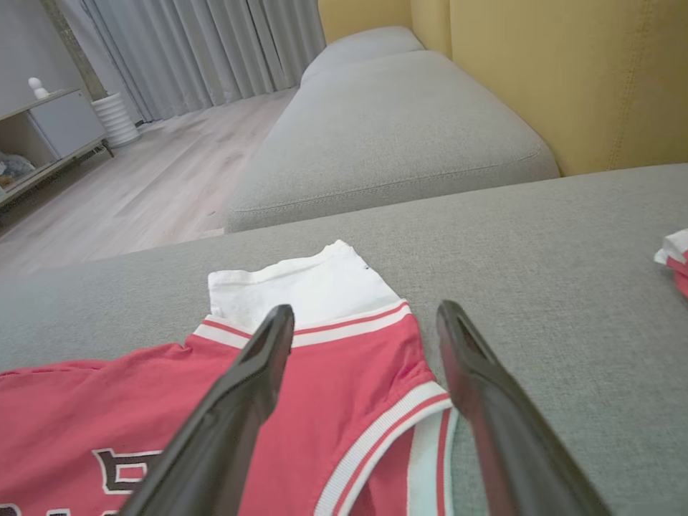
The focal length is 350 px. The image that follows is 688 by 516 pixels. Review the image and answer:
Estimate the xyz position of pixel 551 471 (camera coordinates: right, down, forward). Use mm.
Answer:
(34, 35, 52)

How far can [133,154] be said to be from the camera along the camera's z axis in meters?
2.675

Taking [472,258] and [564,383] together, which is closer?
[564,383]

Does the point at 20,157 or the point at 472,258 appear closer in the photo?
the point at 472,258

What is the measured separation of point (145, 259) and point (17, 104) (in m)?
2.930

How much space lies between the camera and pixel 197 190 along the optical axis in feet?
5.654

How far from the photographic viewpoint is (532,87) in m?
0.635

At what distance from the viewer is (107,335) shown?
307mm

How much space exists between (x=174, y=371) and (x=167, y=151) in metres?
2.654

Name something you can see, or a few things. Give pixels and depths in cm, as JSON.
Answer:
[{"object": "yellow backrest", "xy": [618, 79], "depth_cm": 42.5}, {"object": "wooden floor", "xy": [138, 186], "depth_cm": 200.4}]

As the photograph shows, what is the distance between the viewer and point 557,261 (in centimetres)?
25.3

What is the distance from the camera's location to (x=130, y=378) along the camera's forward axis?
23.4cm

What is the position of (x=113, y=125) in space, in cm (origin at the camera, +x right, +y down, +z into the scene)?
(-181.8, -104.0, 291.7)

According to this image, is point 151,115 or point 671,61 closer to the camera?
point 671,61

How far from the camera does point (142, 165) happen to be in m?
2.374

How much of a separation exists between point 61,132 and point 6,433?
2781 millimetres

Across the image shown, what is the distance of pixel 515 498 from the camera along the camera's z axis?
5.3cm

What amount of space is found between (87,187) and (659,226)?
2.735 meters
